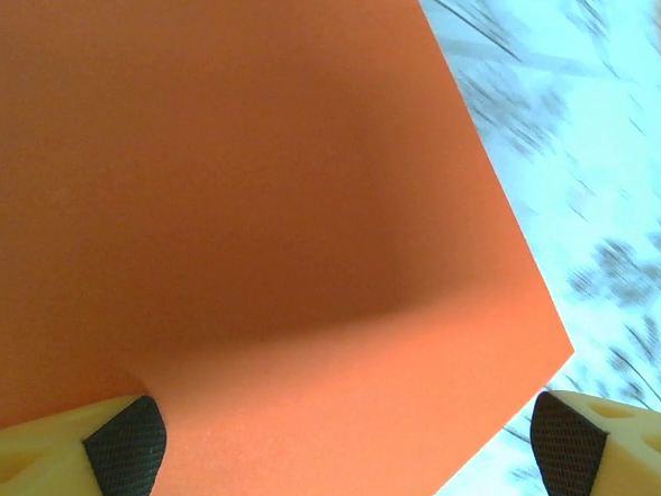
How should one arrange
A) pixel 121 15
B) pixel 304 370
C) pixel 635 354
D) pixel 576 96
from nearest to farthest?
pixel 121 15
pixel 304 370
pixel 576 96
pixel 635 354

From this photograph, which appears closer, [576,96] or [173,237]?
[173,237]

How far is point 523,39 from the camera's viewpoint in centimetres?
11.7

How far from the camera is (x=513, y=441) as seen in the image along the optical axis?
138 millimetres

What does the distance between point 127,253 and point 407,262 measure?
2.57 inches

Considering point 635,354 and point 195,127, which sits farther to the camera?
point 635,354

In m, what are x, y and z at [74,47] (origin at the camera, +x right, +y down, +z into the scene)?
(-0.046, -0.036, 0.079)

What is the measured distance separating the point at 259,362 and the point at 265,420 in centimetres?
1.5

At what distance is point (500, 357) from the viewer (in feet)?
0.426

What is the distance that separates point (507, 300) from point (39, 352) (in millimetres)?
116

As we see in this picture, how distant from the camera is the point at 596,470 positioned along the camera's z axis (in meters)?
0.070

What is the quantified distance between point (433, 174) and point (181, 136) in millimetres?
61

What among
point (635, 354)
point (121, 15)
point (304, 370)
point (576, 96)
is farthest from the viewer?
point (635, 354)

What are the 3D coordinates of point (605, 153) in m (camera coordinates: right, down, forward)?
(0.086, -0.029, 0.135)

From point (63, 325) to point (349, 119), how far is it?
7.3 cm

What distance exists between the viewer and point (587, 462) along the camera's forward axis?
73mm

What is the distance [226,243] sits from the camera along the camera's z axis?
3.70 inches

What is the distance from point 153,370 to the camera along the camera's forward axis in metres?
0.091

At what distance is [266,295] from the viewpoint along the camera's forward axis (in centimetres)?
9.9

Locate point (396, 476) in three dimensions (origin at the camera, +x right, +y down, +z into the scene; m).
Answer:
(0.018, 0.064, 0.121)

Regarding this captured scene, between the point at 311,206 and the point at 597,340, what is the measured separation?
0.370ft

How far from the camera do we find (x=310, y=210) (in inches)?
3.97
